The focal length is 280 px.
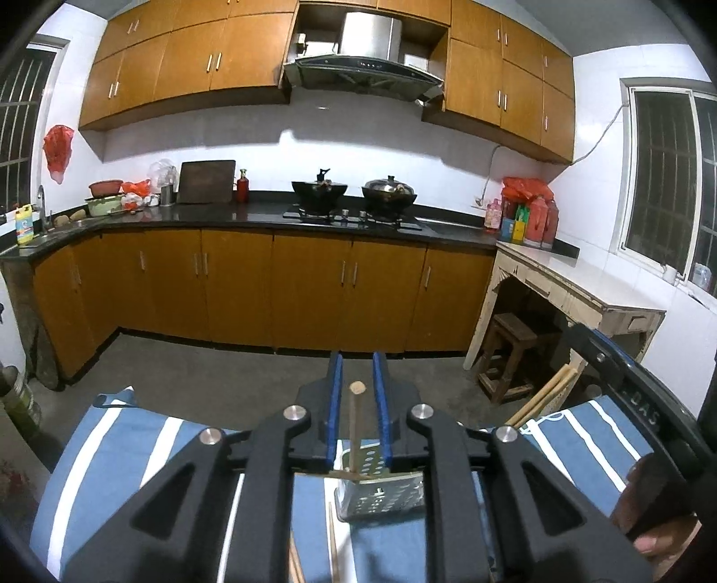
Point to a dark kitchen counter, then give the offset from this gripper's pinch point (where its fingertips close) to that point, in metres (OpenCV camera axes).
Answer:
(251, 213), offset (-0.571, -0.458, 1.233)

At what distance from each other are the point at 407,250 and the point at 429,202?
2.243ft

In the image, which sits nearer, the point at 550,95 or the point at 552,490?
the point at 552,490

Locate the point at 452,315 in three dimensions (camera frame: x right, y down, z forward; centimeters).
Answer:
(55.5, 13.4, 153.9)

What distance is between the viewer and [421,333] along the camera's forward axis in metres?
1.575

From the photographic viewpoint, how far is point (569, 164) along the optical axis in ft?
4.739

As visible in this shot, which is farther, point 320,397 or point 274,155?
point 274,155

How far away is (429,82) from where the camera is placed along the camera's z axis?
1.125 m

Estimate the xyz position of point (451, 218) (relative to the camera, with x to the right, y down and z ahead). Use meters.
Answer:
(0.681, -0.537, 1.861)

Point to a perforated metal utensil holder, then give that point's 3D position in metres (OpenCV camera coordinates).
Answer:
(381, 493), at (0.023, 0.198, 0.218)

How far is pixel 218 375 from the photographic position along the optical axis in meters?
1.280

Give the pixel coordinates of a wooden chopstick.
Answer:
[356, 426]

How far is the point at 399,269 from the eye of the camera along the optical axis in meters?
1.382

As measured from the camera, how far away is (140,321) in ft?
4.392

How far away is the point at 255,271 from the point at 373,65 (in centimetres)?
123.1

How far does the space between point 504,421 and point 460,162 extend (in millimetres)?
1693

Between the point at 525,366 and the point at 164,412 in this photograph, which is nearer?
the point at 164,412

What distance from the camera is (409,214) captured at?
183.0cm

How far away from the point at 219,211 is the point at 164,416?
4.274ft

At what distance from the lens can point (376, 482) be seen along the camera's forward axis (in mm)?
197
